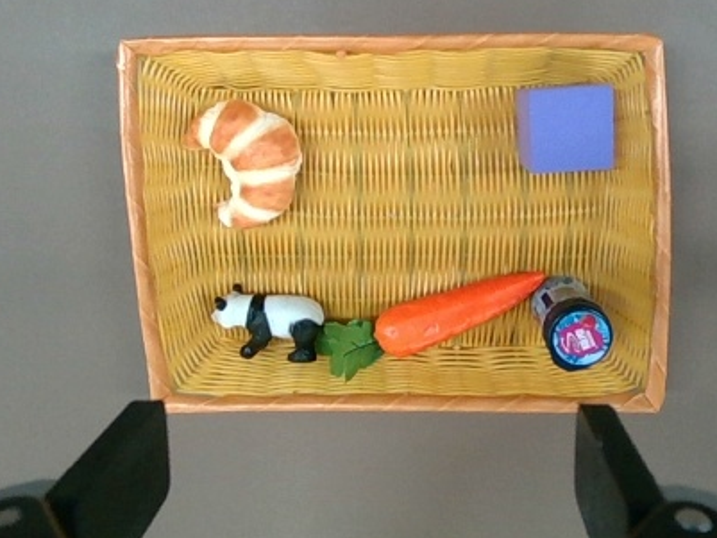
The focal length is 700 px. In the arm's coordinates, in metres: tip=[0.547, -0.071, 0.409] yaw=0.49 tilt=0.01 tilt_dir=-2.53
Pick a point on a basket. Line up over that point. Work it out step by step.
Basket: pixel (419, 202)
Spot straight below the gripper: (408, 214)
Offset right in the image ~ 0.010 m
Offset up in the image ~ 0.010 m
Image right, in the arm's axes = (cos(yaw), sin(yaw)) = (cos(0.49), sin(0.49)) = (0.882, 0.471)
Image up, in the arm's axes = (-sin(yaw), cos(yaw)) = (-0.471, 0.882)
Move = offset right * image right + offset up * image up = 0.010 * (0.882, 0.471) + 0.010 * (-0.471, 0.882) = (0.004, 0.014) m
Goal = tip + move = (0.547, -0.071) + (0.004, 0.014) = (0.551, -0.057) m
Distance to move = sqrt(0.004**2 + 0.014**2) = 0.015 m
Lined up before the move (within 0.02 m)? 0.015 < 0.02, so yes
